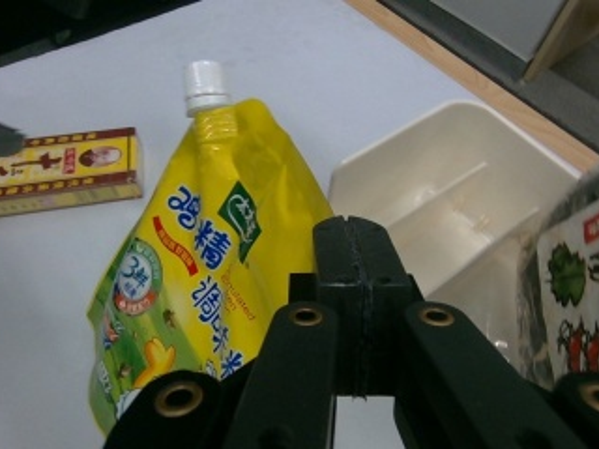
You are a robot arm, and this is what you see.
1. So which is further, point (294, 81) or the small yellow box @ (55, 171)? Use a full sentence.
Of point (294, 81) and the small yellow box @ (55, 171), the more remote from the camera is point (294, 81).
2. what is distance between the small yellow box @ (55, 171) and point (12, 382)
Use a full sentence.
The small yellow box @ (55, 171) and point (12, 382) are 153 mm apart.
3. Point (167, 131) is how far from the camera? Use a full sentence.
The scene depth at point (167, 131) is 375 mm.
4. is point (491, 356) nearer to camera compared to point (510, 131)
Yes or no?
yes
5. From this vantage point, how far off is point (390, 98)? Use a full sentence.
The distance from the camera to point (390, 98) comes out to 410 mm.
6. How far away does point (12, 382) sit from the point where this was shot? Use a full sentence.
Measured from the camera, point (12, 382) is 259 mm away.
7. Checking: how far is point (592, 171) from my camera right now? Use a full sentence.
Point (592, 171) is at a depth of 205 mm.
